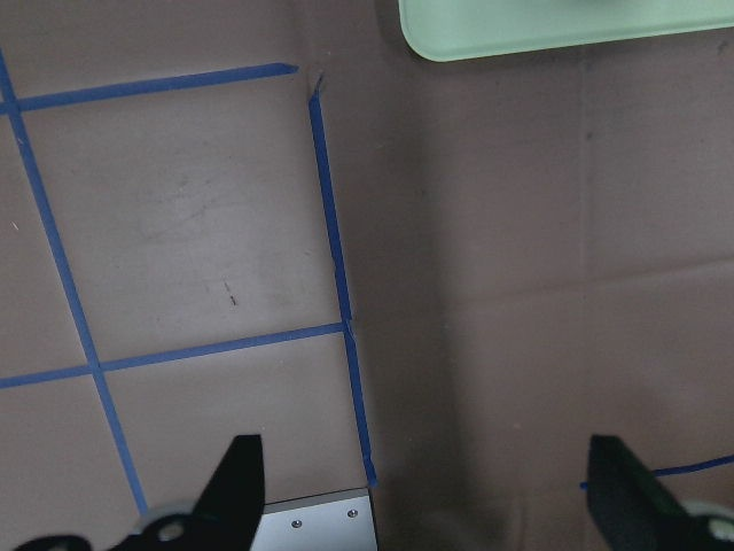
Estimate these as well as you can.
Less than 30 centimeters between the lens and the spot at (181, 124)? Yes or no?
no
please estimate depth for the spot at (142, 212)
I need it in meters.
Close to 0.464 meters.
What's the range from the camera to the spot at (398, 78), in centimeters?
45.5 centimeters from the camera.
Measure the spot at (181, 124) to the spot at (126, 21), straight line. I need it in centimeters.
About 8.5 centimeters.
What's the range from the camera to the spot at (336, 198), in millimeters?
Depth: 479 millimeters.
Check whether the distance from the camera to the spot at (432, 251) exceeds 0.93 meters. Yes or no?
no
